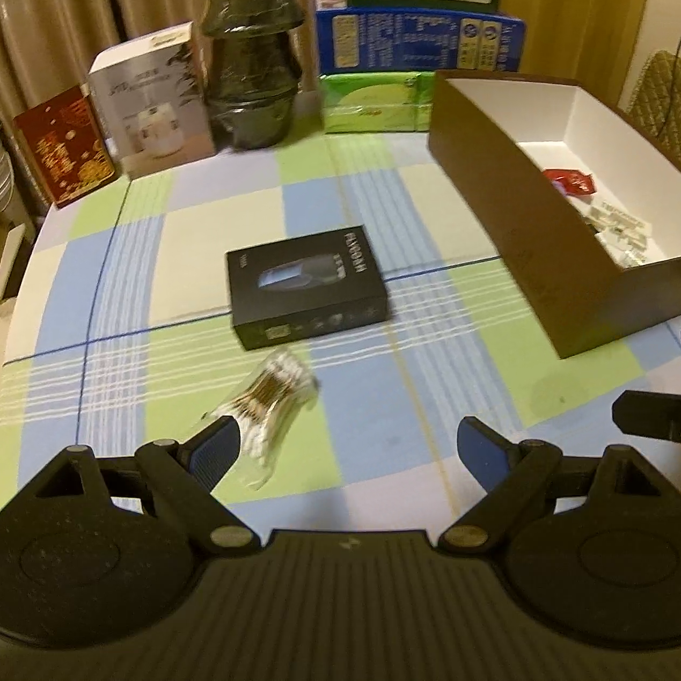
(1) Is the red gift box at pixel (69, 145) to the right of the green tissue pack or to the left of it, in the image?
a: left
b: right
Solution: a
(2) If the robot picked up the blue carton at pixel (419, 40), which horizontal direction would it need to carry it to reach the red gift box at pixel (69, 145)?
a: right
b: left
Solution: b
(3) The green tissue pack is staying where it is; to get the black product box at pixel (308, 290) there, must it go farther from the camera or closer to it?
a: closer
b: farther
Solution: b
